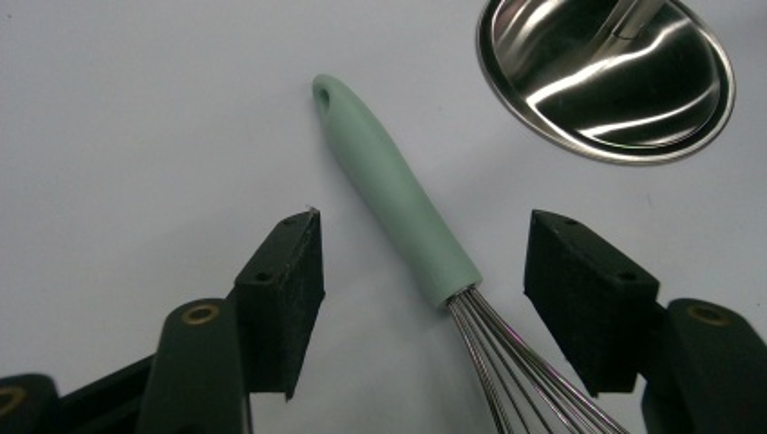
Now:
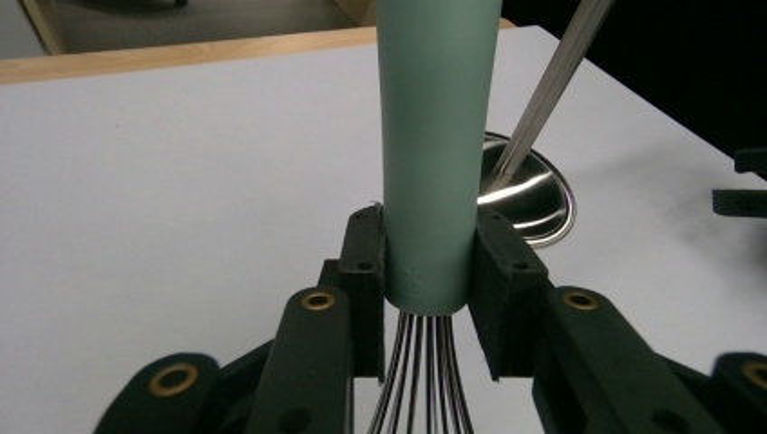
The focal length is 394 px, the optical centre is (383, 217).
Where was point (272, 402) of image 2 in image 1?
on the gripper
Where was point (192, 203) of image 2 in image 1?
[131, 133]
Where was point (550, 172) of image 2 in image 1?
[688, 20]
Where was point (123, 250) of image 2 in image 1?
[37, 218]
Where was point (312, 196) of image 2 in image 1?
[308, 102]
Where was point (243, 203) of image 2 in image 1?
[206, 125]
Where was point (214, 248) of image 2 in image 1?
[167, 203]
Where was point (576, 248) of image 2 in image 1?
[735, 152]
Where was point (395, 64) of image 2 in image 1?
moved
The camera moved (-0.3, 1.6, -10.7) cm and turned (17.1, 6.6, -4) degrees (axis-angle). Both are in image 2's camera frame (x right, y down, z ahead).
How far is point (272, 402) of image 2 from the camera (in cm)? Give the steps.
In image 1: it moves with the camera, so can't triangulate
Depth by eye: about 5.0 cm
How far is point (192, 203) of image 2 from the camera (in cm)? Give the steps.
In image 1: (131, 133)
Lens distortion: small
Corrected for the turn = (131, 133) rotated by (-17.1, -6.6, 4) degrees = (72, 230)
Shift in x = 72 - 192 = -120 px
Pixels from centre = 72 - 383 = -311 px
Depth = (focal length * move right - pixels from centre * move ahead) / shift = (394 * (-0.3) - (-311) * (-10.7)) / (-120) = (-118.2 - 3327.7) / (-120) = -3445.9 / (-120) = 28.7 cm
